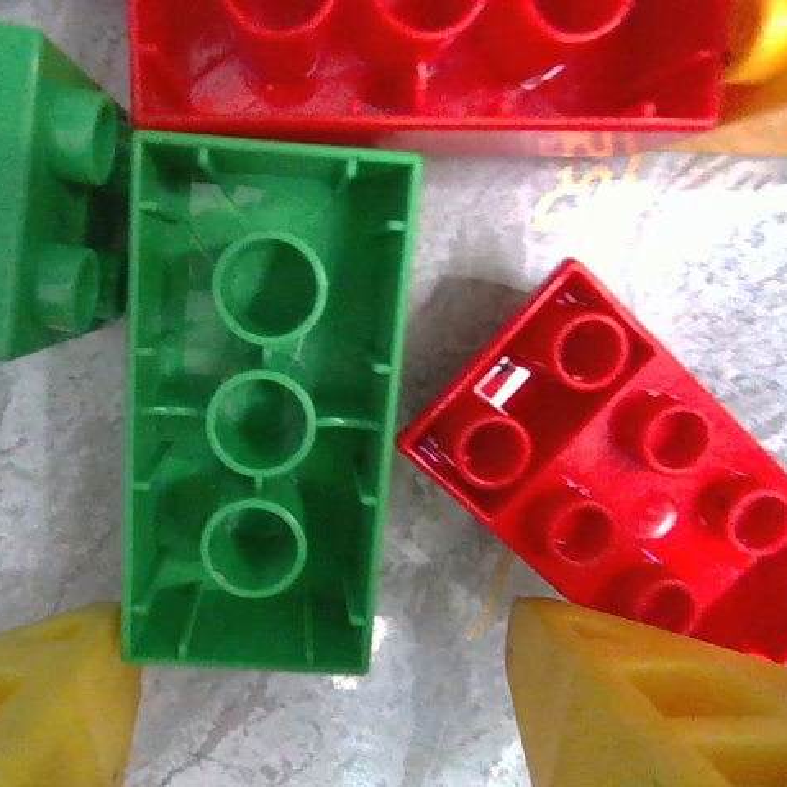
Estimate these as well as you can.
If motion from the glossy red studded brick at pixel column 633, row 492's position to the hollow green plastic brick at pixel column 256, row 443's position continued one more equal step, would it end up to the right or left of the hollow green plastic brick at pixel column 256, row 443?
left
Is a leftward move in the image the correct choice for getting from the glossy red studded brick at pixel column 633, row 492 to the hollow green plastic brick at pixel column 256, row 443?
yes
